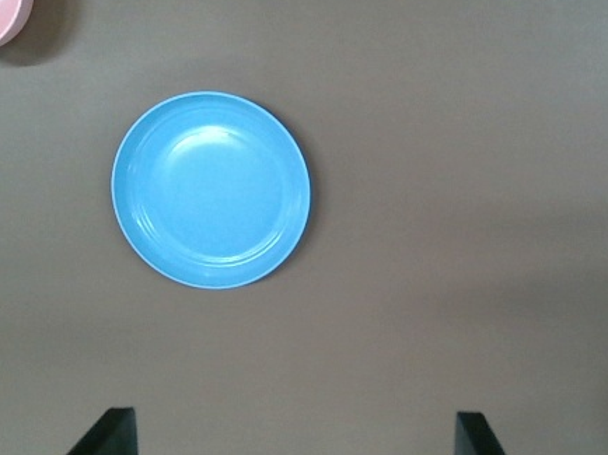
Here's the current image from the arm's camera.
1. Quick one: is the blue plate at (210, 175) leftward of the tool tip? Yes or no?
Yes
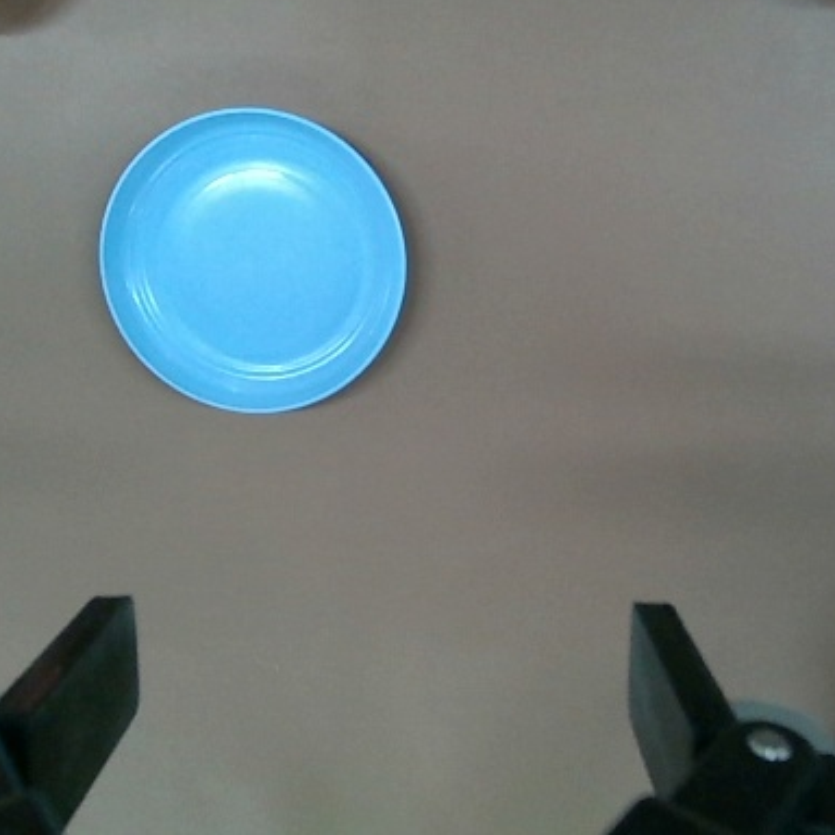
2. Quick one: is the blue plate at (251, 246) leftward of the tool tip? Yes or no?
Yes
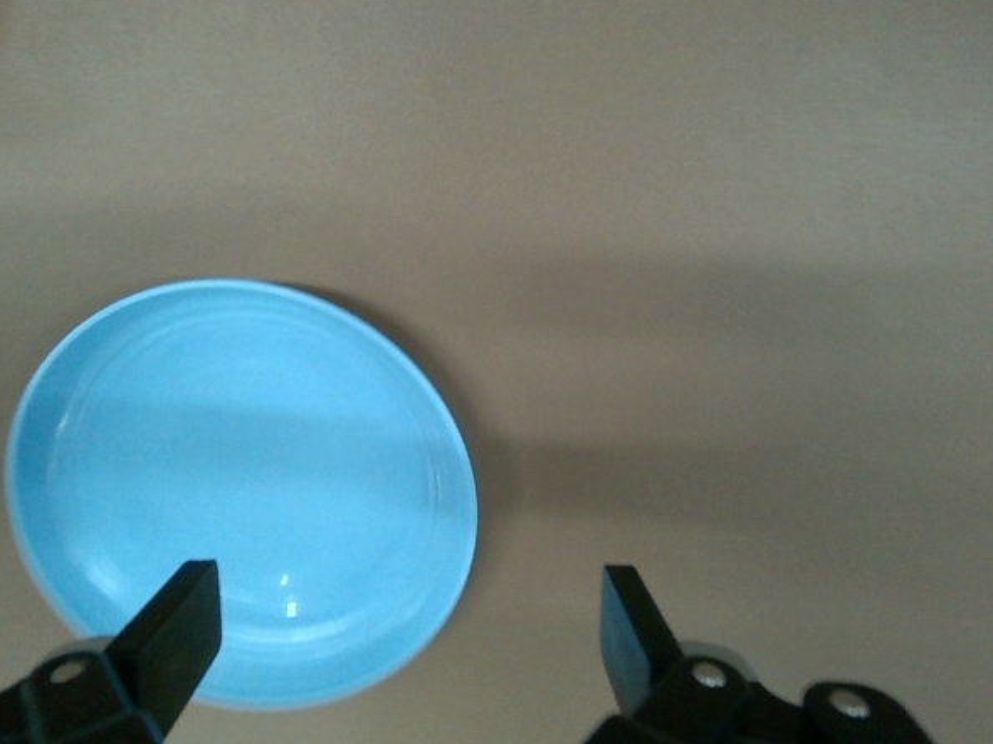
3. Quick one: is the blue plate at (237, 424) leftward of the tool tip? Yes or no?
Yes
